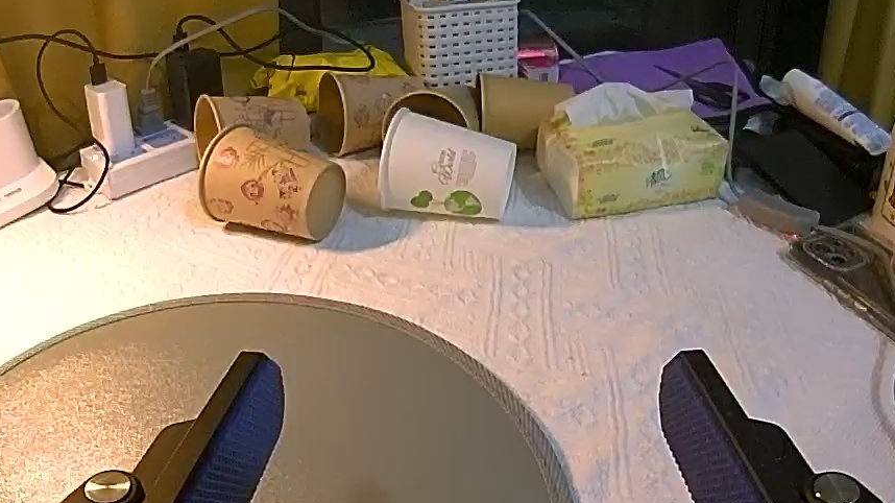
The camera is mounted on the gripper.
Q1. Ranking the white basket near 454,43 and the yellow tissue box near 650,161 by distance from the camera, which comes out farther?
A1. white basket

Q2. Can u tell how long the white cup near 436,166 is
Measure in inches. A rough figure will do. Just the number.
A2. 3

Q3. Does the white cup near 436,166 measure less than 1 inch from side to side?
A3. no

